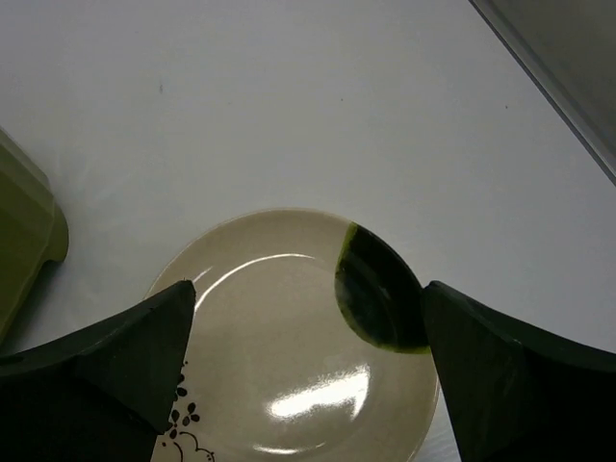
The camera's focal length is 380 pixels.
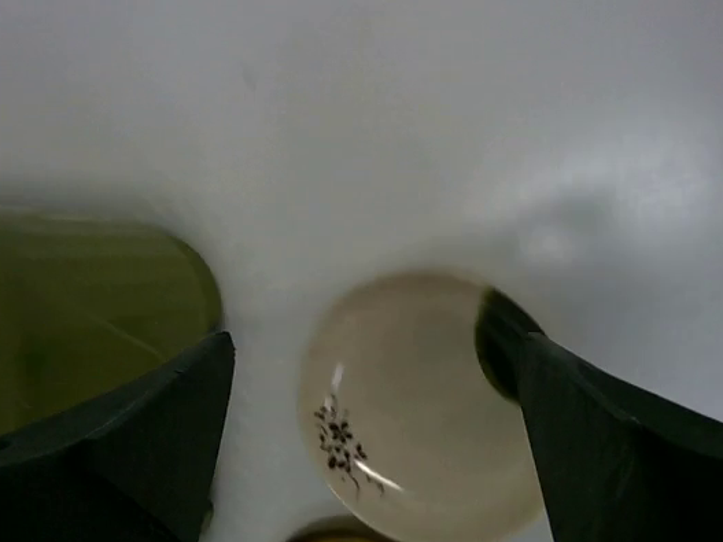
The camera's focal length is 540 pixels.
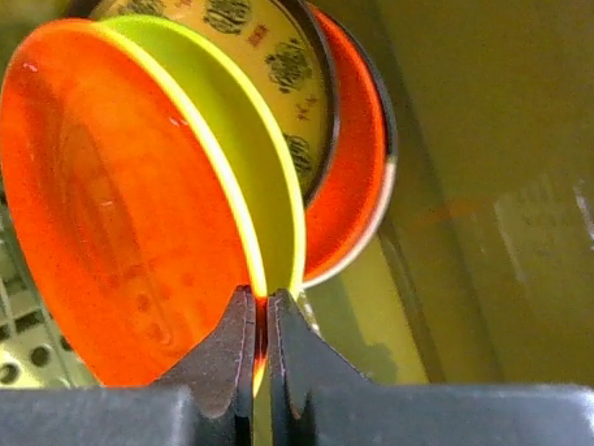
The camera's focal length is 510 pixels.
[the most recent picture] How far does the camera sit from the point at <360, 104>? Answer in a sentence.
Looking through the camera, the point at <360, 104> is about 23.2 centimetres away.
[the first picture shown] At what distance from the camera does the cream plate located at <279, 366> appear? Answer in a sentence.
Along the camera's viewing axis, the cream plate located at <279, 366> is 19.0 centimetres out.
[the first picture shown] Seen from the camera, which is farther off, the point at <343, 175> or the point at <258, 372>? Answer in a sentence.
Checking the point at <343, 175> against the point at <258, 372>, the farther from the camera turns out to be the point at <343, 175>.
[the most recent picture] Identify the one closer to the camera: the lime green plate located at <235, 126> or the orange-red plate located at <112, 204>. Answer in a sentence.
Comparing the lime green plate located at <235, 126> and the orange-red plate located at <112, 204>, the smaller distance from the camera belongs to the lime green plate.
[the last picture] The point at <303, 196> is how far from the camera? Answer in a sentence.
The scene depth at the point at <303, 196> is 24.5 centimetres.
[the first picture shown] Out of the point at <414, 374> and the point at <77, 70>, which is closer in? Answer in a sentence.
Of the point at <77, 70> and the point at <414, 374>, the one nearer the lens is the point at <414, 374>.
